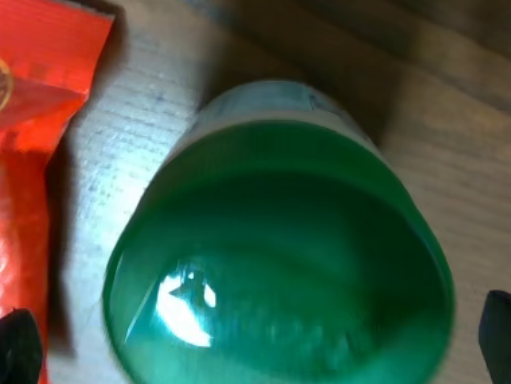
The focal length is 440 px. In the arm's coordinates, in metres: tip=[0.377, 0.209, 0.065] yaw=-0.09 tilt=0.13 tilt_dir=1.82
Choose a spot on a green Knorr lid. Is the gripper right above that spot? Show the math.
Green Knorr lid: at (277, 289)
Spot straight below the gripper: (247, 339)
Offset right in the picture: about 0.006 m
Offset up in the picture: about 0.022 m
Picture right, in the arm's axes = (cos(yaw), sin(yaw)) = (cos(-0.09), sin(-0.09)) = (0.996, -0.090)
Picture up, in the arm's axes = (-sin(yaw), cos(yaw)) = (0.090, 0.996)
Move = offset right * picture right + offset up * picture up = 0.006 * (0.996, -0.090) + 0.022 * (0.090, 0.996) = (0.008, 0.021) m
Goal = tip + move = (0.377, 0.209) + (0.008, 0.021) = (0.385, 0.230) m
Length of the move = sqrt(0.008^2 + 0.021^2) = 0.022 m
Lined up (within 0.02 m)? 0.022 >= 0.02, so no
